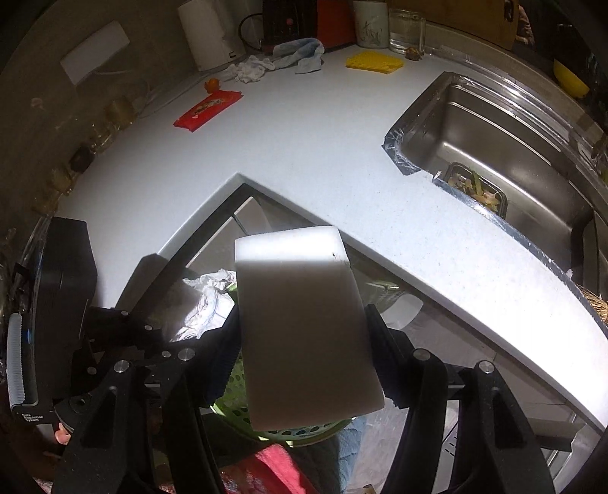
From this vantage point, how far off is the spot at (189, 161)? Answer in a sentence.
The spot at (189, 161) has a depth from the camera of 26.8 centimetres.

Estimate depth: the spot at (376, 132). Answer in a sentence.
The estimated depth of the spot at (376, 132) from the camera is 23.6 centimetres.

From the camera's point of view, is the spot at (296, 295) or the spot at (141, 295) farther away? Answer in a sentence.
In terms of distance to the camera, between the spot at (141, 295) and the spot at (296, 295) the larger belongs to the spot at (141, 295).

How far apart are the spot at (269, 227) and the spot at (376, 132) in real space, point to point? Answer in a sentence.
In the real scene, the spot at (269, 227) and the spot at (376, 132) are separated by 21.0 centimetres, point to point.

How far back from the lens is the spot at (233, 130)? Answer in a sentence.
Relative to the camera, the spot at (233, 130) sits at a depth of 28.2 centimetres.

From the spot at (141, 295), how far is the spot at (189, 161)? Answer in a sentence.
Taking depth into account, the spot at (141, 295) and the spot at (189, 161) are 17.9 centimetres apart.

If I'm looking through this camera, how far away is the spot at (269, 227)? Answer in a sentence.
Looking through the camera, the spot at (269, 227) is about 36.1 centimetres away.

I'd like to know the distance between the spot at (295, 272) and the spot at (296, 295). Answer in a sentence.
distance from the spot at (295, 272) to the spot at (296, 295) is roughly 1.2 centimetres

